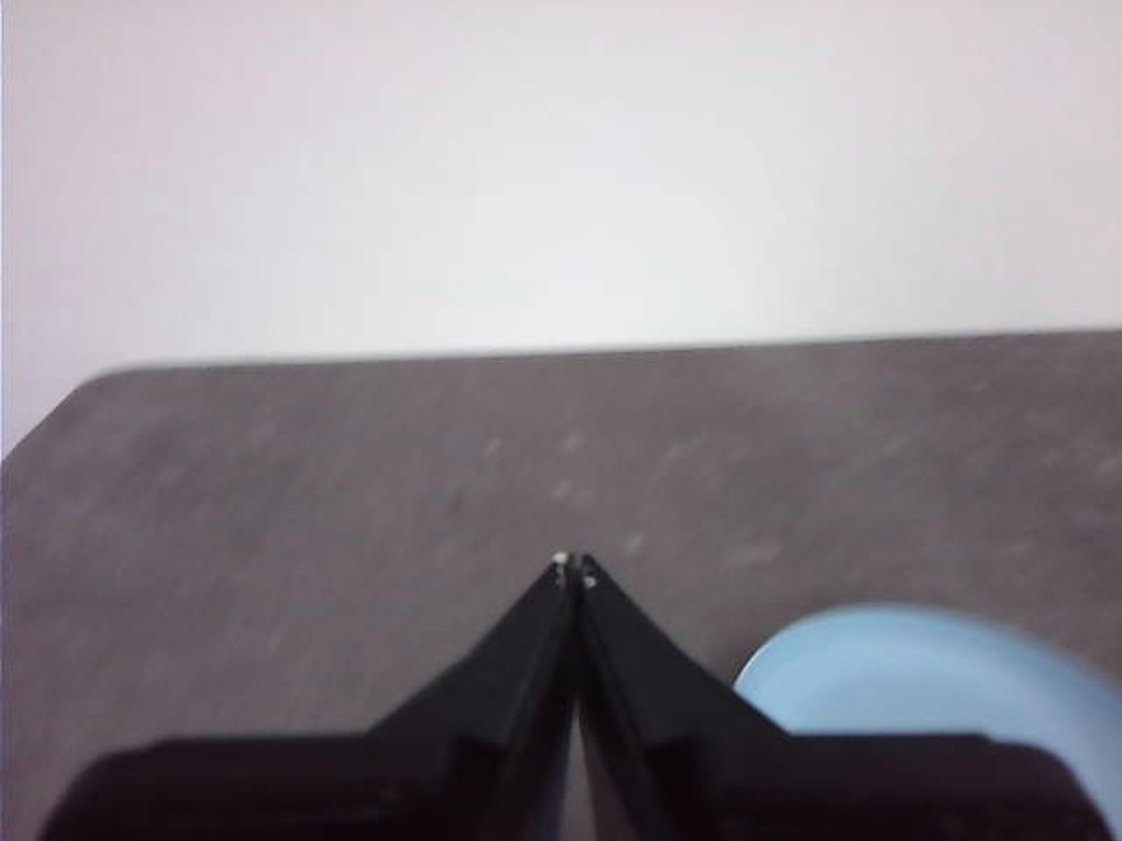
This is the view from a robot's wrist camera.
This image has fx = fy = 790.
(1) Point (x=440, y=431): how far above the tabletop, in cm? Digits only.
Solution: 0.0
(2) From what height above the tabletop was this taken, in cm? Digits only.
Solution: 31.7
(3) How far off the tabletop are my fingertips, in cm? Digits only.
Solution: 23.1
